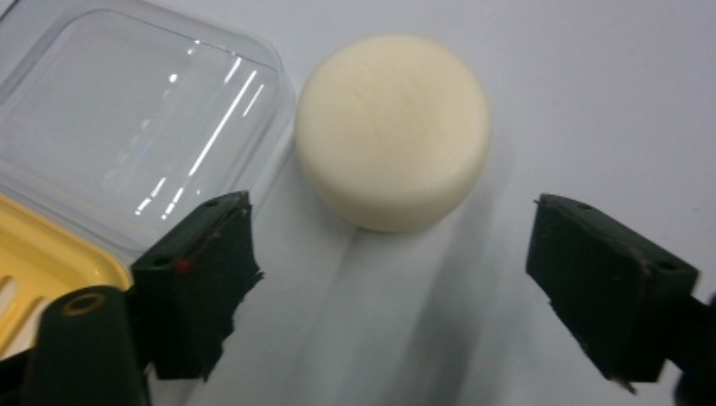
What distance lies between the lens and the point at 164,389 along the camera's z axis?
0.128 m

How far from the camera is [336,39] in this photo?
0.169 meters

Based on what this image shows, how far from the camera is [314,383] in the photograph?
126 mm

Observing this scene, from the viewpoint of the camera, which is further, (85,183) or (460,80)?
(85,183)

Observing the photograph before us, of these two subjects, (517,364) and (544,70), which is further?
(544,70)

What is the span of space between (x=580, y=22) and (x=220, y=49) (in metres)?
0.164

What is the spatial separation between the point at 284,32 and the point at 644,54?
15.7cm

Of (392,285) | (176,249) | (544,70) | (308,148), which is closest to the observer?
(176,249)

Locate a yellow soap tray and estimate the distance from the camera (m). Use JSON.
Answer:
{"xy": [26, 271], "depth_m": 0.137}

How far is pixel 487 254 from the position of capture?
134 mm

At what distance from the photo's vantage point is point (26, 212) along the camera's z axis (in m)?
0.119

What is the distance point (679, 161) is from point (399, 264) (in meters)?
0.114

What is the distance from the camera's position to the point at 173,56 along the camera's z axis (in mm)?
174

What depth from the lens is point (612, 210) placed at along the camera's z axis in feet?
0.443

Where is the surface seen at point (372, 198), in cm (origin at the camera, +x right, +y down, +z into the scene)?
(0.4, -0.1, 10.7)

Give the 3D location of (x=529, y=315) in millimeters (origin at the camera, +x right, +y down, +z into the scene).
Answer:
(60, 39, 127)

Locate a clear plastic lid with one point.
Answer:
[127, 127]

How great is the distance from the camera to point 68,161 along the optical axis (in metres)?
0.160

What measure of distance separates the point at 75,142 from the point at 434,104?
0.522 feet
